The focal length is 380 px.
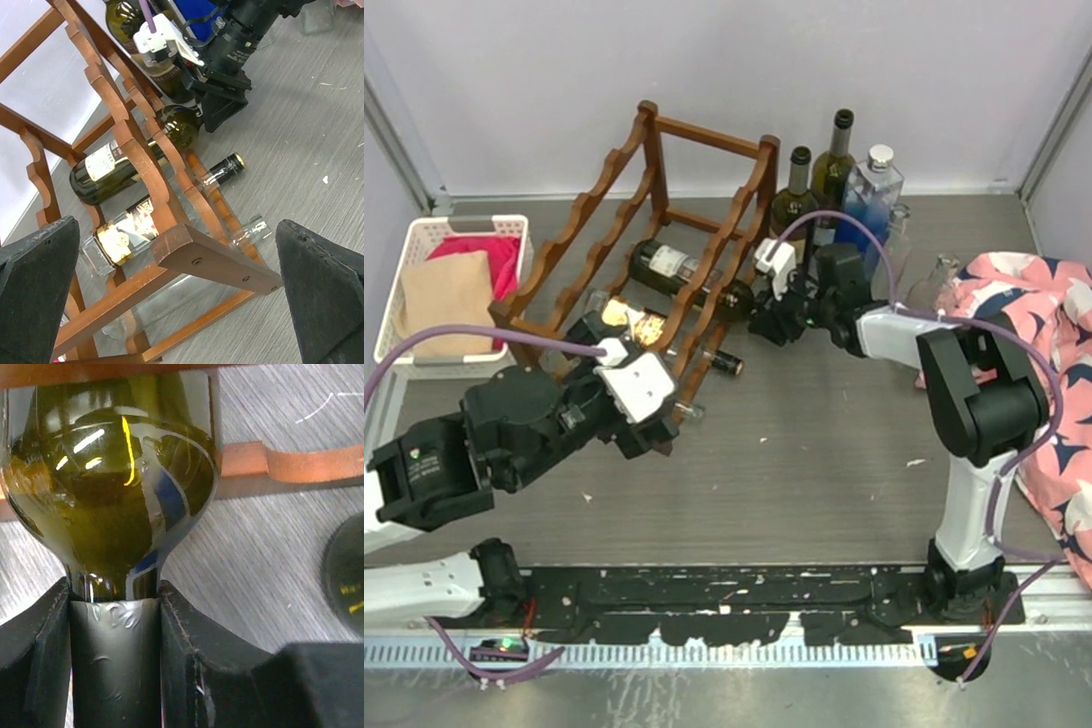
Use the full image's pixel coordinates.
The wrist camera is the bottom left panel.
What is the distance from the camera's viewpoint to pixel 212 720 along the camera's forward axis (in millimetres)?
61

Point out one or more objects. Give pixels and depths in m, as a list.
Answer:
- green wine bottle (113, 502): 0.099 m

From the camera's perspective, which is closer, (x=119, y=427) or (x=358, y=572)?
(x=119, y=427)

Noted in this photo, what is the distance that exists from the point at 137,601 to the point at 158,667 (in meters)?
0.021

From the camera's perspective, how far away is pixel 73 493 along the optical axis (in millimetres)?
97

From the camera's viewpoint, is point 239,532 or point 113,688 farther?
point 239,532

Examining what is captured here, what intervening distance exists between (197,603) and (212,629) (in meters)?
0.100

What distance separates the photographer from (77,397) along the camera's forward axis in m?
0.093

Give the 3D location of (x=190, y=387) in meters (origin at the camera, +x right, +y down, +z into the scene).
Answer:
(0.002, -0.043, 0.105)

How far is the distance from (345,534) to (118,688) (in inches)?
5.39

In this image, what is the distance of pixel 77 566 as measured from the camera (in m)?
0.109

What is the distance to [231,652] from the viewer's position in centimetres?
8.0

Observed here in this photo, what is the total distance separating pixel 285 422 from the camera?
223 mm

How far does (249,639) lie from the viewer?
0.197 metres

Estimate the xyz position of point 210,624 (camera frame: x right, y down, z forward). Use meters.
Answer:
(0.007, 0.020, 0.101)

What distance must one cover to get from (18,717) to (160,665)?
0.202 ft

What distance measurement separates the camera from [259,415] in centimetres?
22.1

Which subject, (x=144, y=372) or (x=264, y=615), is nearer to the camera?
(x=144, y=372)
